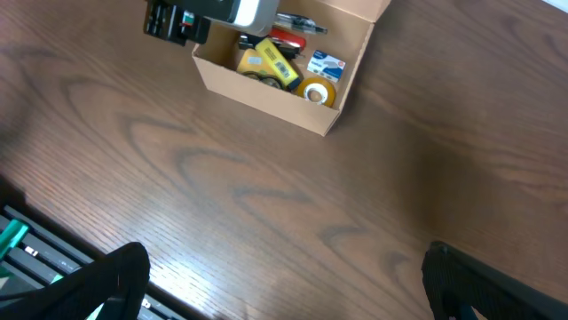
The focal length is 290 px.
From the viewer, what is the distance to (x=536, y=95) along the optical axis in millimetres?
471

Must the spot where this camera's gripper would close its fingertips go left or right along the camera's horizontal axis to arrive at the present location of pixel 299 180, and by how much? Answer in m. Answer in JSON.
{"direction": "right", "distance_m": 0.026}

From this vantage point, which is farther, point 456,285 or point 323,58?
point 323,58

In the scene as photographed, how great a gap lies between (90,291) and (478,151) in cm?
51.5

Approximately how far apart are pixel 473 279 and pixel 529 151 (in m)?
0.51

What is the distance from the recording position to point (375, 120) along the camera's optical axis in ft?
1.46

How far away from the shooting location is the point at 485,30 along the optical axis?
493 millimetres

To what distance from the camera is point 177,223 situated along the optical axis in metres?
0.39

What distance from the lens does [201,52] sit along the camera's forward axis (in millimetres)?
351

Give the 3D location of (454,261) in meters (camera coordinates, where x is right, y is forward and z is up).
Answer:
(0.047, 0.077, -0.028)

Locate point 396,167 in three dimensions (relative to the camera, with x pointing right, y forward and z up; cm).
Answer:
(17.1, 42.9, -1.3)

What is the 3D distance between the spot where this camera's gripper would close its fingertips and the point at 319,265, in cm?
32.1

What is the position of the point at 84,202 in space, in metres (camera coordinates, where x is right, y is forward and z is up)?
(-0.270, 0.391, -0.060)

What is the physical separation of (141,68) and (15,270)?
0.31 m

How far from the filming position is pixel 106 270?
0.08 meters

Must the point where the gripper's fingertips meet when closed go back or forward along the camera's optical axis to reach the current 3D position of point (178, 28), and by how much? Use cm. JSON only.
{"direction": "forward", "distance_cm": 10.7}

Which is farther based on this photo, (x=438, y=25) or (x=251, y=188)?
(x=438, y=25)

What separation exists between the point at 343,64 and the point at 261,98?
14.7 centimetres

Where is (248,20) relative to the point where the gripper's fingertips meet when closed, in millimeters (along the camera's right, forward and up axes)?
(-19, 66, 113)

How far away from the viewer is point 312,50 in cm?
45.3

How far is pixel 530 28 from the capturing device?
499 millimetres

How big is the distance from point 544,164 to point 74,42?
75.3cm

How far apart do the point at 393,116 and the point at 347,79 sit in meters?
0.13

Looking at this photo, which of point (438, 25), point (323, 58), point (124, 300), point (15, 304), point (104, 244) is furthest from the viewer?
point (438, 25)

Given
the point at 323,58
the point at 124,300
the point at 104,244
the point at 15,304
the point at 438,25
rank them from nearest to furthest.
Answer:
the point at 15,304 < the point at 124,300 < the point at 104,244 < the point at 323,58 < the point at 438,25

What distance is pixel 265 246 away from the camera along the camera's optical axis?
1.288ft

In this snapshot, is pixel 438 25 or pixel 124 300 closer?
pixel 124 300
